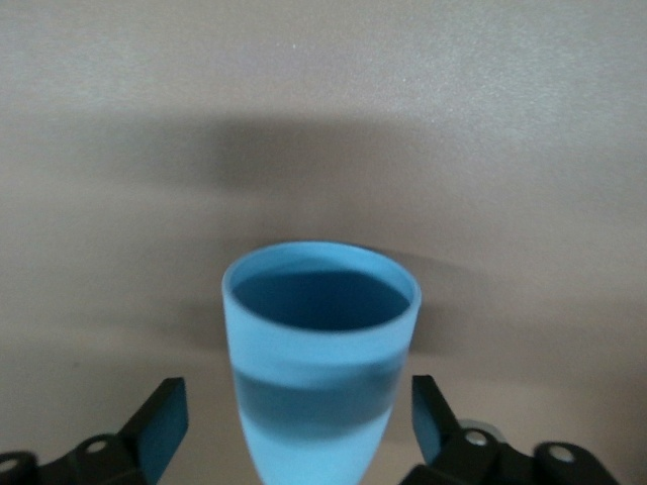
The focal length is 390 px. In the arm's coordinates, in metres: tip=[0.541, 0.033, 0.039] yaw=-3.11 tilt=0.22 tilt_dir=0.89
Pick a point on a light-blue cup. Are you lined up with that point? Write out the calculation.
Light-blue cup: pixel (319, 313)
Spot straight below the gripper: (300, 386)
Offset right in the image ≈ 0.004 m
Offset up in the image ≈ 0.016 m
Image right, in the arm's axes = (cos(yaw), sin(yaw)) = (cos(-3.11), sin(-3.11)) = (-1.000, -0.032)
Image up, in the arm's axes = (-sin(yaw), cos(yaw)) = (0.032, -1.000)
Move = offset right × image right + offset up × image up = 0.004 × (-1.000, -0.032) + 0.016 × (0.032, -1.000) = (-0.003, -0.016) m
Target = tip + move = (0.541, 0.033) + (-0.003, -0.016) = (0.538, 0.017) m
Distance to move = √((-0.003)² + (-0.016)²) = 0.016 m
Lined up (within 0.02 m)? 0.016 < 0.02, so yes
